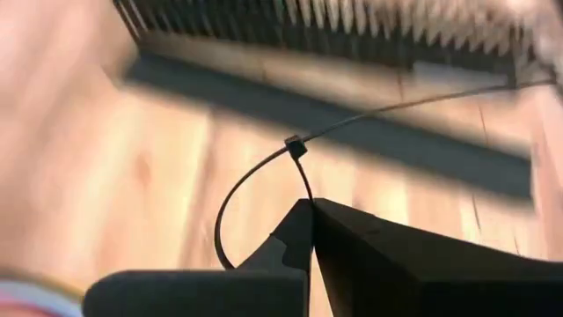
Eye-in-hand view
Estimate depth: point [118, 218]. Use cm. Looks like 23.2 centimetres.
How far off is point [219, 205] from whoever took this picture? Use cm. Approximately 23.7 centimetres.
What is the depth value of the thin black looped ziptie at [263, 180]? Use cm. Estimated at 24.5 centimetres.
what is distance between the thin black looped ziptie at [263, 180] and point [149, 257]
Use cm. 10.8 centimetres
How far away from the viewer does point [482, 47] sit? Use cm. That's 27.2 centimetres.
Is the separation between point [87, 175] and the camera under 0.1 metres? No
